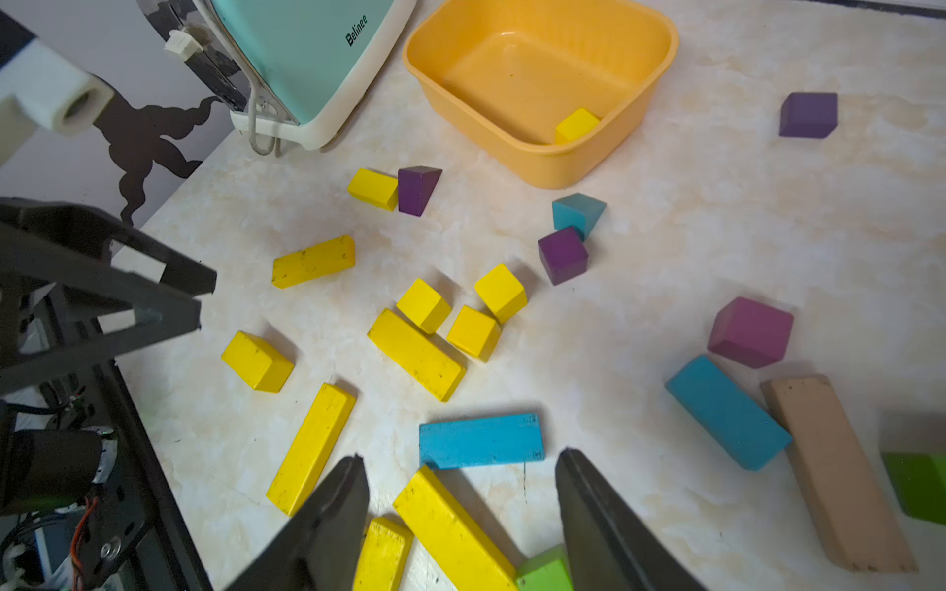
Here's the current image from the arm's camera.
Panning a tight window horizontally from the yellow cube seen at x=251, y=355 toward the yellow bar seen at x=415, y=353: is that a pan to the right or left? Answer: right
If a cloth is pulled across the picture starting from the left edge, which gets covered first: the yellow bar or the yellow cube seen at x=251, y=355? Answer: the yellow cube
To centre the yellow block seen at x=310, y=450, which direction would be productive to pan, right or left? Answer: left
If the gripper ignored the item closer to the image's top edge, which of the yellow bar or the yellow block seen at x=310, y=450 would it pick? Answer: the yellow block
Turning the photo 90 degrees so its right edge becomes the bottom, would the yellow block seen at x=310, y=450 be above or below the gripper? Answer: above
